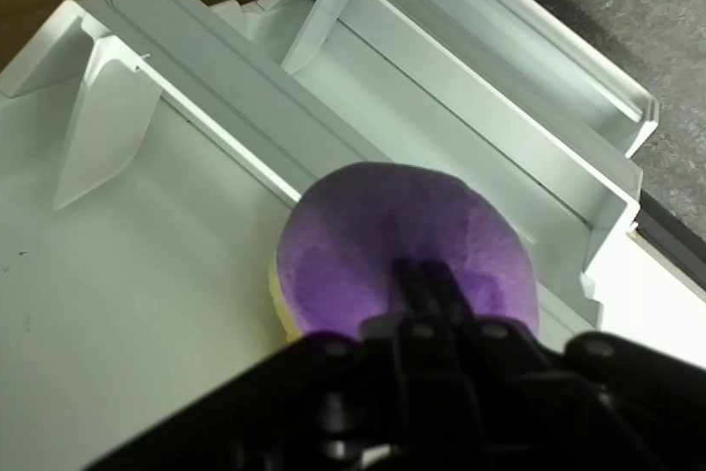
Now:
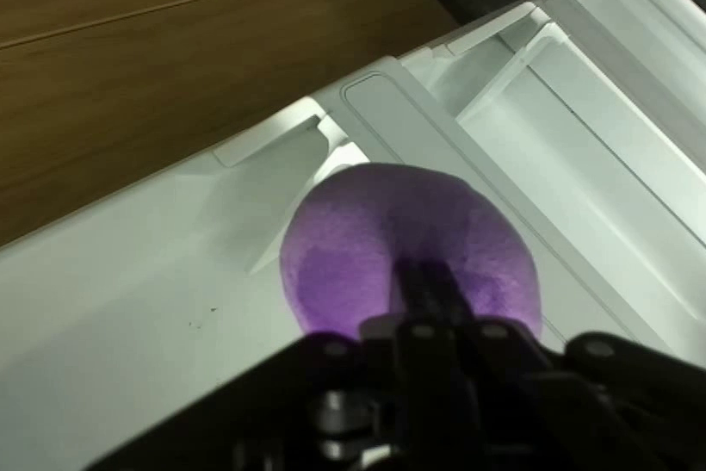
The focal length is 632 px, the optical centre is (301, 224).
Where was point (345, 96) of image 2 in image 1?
[113, 2]
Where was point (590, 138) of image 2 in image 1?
[405, 80]
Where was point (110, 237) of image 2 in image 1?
out of view
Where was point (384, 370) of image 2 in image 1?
on the gripper
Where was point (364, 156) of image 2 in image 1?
[133, 49]
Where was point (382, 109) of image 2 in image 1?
[156, 15]
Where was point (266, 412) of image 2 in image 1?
on the gripper
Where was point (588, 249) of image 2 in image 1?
hidden
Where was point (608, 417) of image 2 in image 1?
on the gripper
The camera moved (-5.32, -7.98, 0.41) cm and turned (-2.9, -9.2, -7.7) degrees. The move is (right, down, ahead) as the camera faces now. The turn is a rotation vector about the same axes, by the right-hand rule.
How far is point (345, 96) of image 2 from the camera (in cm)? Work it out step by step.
In image 1: (113, 2)
Lens distortion: small
Without the rotation = (113, 2) rotated by (2.9, 9.2, 7.7) degrees = (249, -44)
Shift in y = -44 - 96 = -140 px
Pixels from centre = -44 - 224 = -268 px
Depth = (focal length * move down - pixels from centre * move ahead) / shift = (632 * (-7.98) - (-268) * 0.41) / (-140) = (-5043.36 - (-109.88)) / (-140) = -4933.48 / (-140) = 35.2 cm
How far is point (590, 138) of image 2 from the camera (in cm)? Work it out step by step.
In image 1: (405, 80)
Lens distortion: small
Without the rotation = (405, 80) rotated by (2.9, 9.2, 7.7) degrees = (537, 62)
Shift in y = 62 - 138 = -76 px
Pixels from centre = 62 - 224 = -162 px
Depth = (focal length * move down - pixels from centre * move ahead) / shift = (632 * (-7.98) - (-162) * 0.41) / (-76) = (-5043.36 - (-66.42)) / (-76) = -4976.94 / (-76) = 65.5 cm
